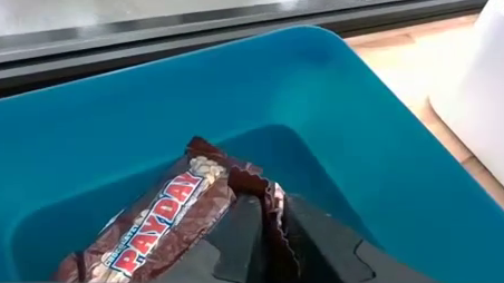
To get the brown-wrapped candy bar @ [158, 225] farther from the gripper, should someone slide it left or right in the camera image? left
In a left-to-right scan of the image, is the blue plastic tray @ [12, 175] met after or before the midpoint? before
